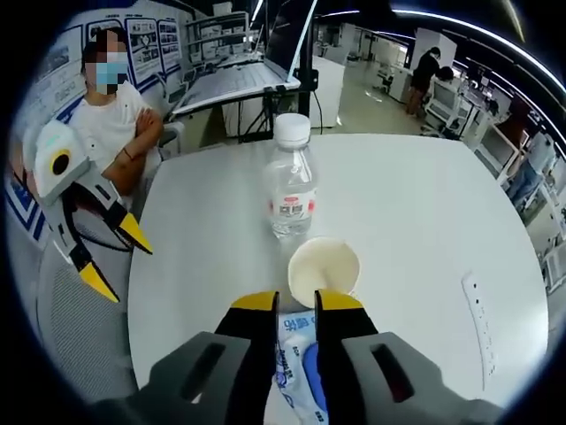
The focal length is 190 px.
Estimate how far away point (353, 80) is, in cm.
353.5
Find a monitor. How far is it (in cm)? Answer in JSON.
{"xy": [287, 55], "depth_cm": 29.6}
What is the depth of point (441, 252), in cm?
25.0
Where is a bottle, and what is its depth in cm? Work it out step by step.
Position in the image: (292, 179)
Endpoints: (265, 176), (314, 172)
Span in the image = √((314 − 265)² + (176 − 172)²) = 49 px
Real span ≈ 4.9 cm
Depth = focal length × real span / span in the image = 190 × 4.9 / 49 = 19.0 cm
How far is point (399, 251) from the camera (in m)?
0.257
